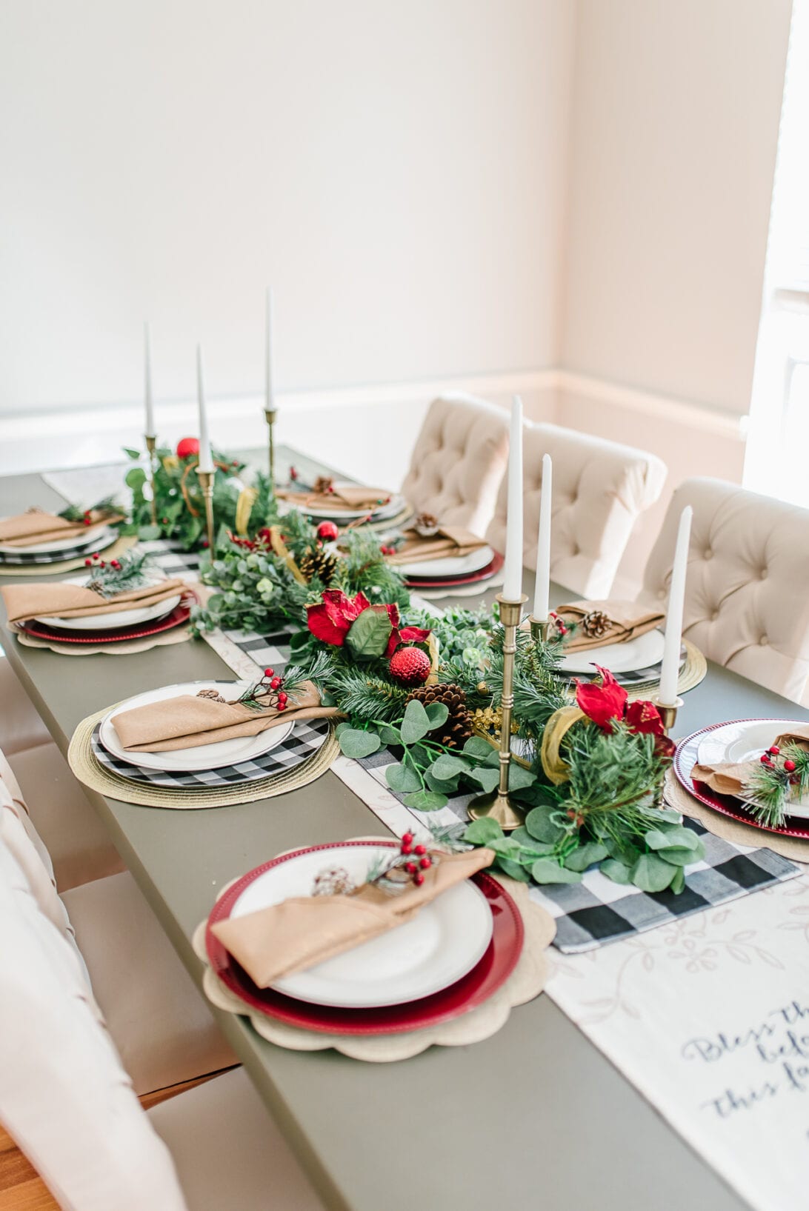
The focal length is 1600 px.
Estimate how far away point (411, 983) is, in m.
1.649
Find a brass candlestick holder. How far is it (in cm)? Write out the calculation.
Pixel: (500, 797)
Endpoints: (500, 826), (515, 601)
Apparent size = √((515 - 500)² + (826 - 601)²) = 225 px
True size ≈ 27.2 cm
Depth = focal length · true size / apparent size = 1600 · 27.2 / 225 = 193.4 cm
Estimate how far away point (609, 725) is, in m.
1.915
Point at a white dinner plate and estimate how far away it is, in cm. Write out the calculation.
Pixel: (385, 955)
Endpoints: (235, 903), (477, 959)
Apparent size = √((477 - 235)² + (959 - 903)²) = 248 px
True size ≈ 26.4 cm
Depth = focal length · true size / apparent size = 1600 · 26.4 / 248 = 170.3 cm
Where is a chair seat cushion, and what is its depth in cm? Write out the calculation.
Pixel: (144, 986)
Endpoints: (91, 884), (190, 1078)
Apparent size = √((190 - 91)² + (1078 - 884)²) = 218 px
True size ≈ 29.6 cm
Depth = focal length · true size / apparent size = 1600 · 29.6 / 218 = 217.2 cm
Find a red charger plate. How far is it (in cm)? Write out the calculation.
Pixel: (384, 1015)
Endpoints: (215, 969), (515, 964)
Apparent size = √((515 - 215)² + (969 - 964)²) = 300 px
True size ≈ 31.1 cm
Depth = focal length · true size / apparent size = 1600 · 31.1 / 300 = 165.9 cm
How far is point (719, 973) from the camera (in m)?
1.703
